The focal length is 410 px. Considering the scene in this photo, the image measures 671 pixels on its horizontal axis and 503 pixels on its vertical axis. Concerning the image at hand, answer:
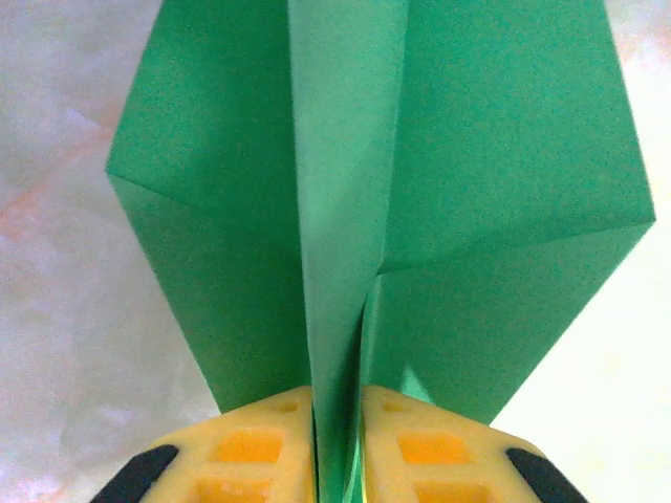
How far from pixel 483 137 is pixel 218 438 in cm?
7.0

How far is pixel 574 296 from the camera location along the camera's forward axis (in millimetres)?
78

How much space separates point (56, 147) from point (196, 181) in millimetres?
37

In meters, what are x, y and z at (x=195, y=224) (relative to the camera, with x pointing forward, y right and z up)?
(0.078, -0.026, 0.005)

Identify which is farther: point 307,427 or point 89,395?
point 89,395

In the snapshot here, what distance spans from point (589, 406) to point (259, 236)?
113 mm

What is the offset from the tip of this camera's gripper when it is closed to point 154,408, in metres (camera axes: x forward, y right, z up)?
(0.004, -0.045, -0.008)

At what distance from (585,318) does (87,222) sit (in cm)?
13.3

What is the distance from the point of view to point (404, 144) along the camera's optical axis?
0.249ft

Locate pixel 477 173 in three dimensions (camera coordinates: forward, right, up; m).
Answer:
(0.074, 0.025, 0.014)

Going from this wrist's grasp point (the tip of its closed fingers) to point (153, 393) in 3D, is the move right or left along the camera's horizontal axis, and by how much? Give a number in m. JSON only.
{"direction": "left", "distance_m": 0.045}

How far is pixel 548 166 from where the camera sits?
0.236 ft

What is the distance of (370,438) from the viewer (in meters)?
0.07

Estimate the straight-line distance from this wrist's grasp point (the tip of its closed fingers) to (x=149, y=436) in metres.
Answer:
0.05

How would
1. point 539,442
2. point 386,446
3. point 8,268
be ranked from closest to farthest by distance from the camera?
point 386,446, point 8,268, point 539,442

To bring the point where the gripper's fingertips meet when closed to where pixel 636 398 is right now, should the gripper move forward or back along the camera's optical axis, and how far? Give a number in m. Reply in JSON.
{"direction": "forward", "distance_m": 0.031}

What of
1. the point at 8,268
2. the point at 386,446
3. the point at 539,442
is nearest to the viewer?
the point at 386,446

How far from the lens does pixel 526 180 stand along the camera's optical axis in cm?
7.2

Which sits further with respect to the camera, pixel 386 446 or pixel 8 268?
pixel 8 268

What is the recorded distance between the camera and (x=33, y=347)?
0.302 ft

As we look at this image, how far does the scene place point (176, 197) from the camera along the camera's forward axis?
0.253 ft

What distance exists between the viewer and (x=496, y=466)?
0.06 metres

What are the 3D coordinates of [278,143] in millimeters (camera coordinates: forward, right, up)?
(78, -11, 21)

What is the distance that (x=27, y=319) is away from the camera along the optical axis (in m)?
0.09

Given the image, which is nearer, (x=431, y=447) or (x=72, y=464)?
(x=431, y=447)

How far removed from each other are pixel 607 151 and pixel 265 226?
6.3 cm

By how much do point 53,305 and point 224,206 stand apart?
49mm
